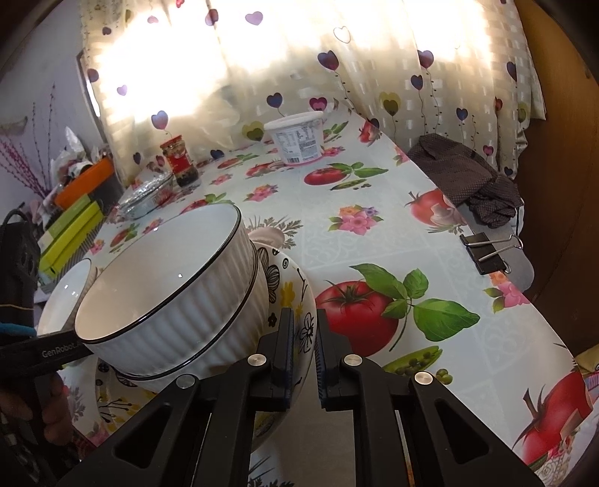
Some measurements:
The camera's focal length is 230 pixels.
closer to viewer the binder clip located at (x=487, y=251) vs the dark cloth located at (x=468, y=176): the binder clip
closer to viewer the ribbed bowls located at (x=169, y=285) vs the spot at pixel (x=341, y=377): the spot at pixel (x=341, y=377)
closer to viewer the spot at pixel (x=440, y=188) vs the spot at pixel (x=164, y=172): the spot at pixel (x=440, y=188)
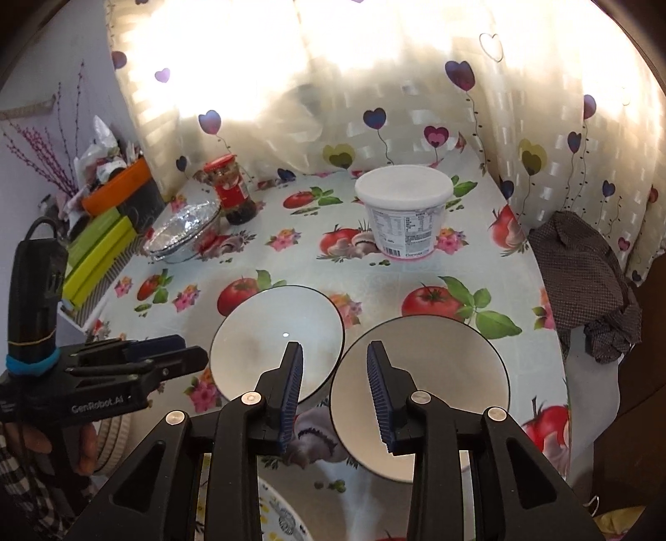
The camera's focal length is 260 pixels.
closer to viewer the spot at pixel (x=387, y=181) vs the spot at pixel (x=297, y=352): the spot at pixel (x=297, y=352)
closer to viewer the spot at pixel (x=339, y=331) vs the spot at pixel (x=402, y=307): the spot at pixel (x=339, y=331)
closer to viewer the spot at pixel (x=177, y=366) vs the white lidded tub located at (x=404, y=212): the spot at pixel (x=177, y=366)
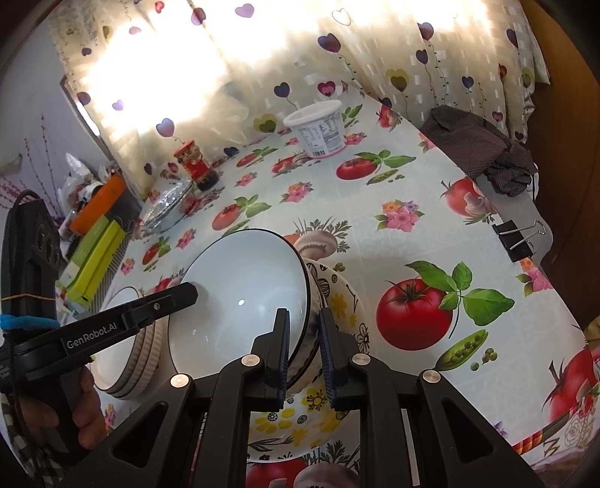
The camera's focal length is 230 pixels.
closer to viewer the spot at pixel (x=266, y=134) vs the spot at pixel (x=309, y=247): the spot at pixel (x=309, y=247)
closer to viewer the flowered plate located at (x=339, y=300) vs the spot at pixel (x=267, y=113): the flowered plate located at (x=339, y=300)
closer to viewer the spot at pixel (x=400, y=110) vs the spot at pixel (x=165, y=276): the spot at pixel (x=165, y=276)
